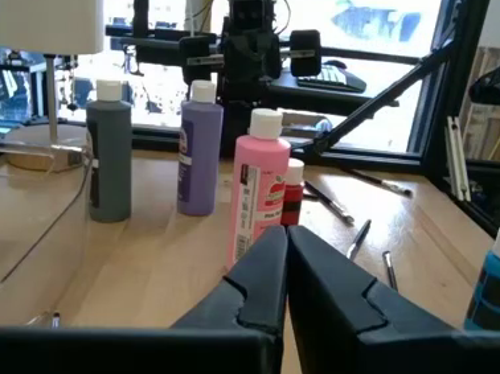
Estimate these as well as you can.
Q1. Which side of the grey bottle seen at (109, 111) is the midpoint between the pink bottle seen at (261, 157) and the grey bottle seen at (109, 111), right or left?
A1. right

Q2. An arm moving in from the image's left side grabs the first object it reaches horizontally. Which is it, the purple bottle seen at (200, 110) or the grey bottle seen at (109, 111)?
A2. the grey bottle

